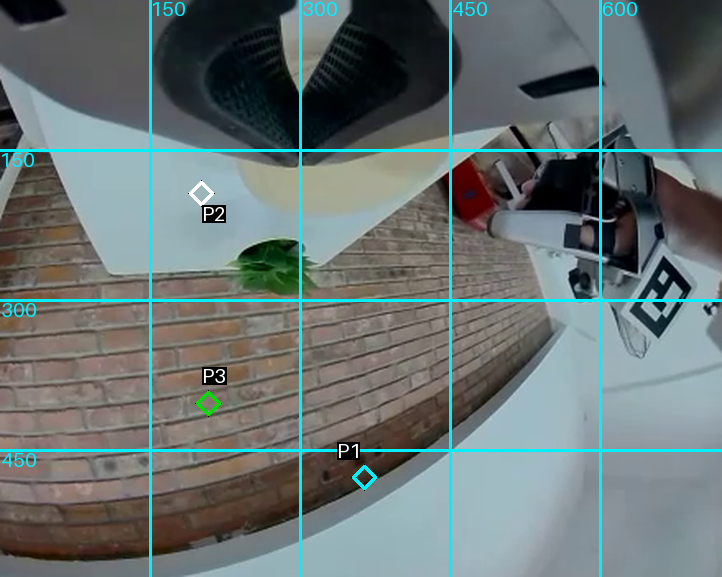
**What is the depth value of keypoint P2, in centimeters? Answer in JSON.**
{"result_cm": 29.9}

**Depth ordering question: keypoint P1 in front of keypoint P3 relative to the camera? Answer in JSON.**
{"result": false}

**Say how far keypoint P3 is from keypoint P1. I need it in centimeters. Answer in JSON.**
{"result_cm": 53.1}

